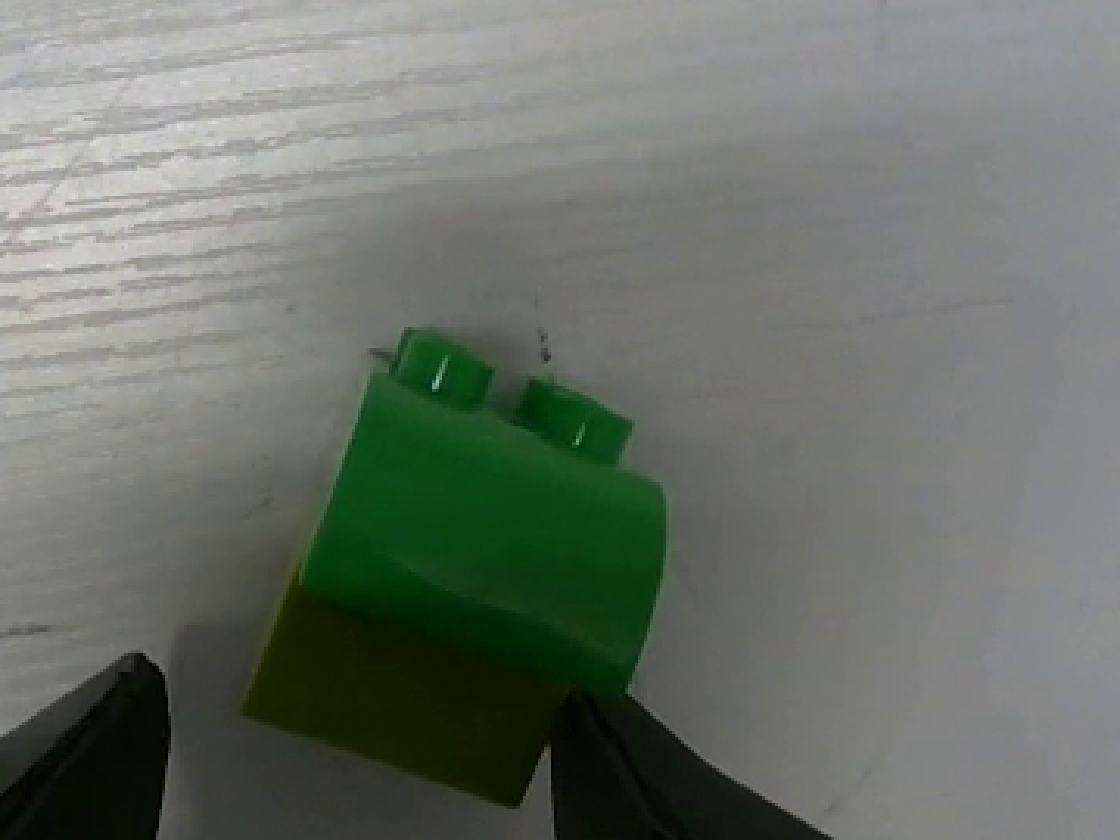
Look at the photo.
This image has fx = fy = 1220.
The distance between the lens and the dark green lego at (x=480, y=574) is 11.5 centimeters.
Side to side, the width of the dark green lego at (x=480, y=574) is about 3.3 centimeters.
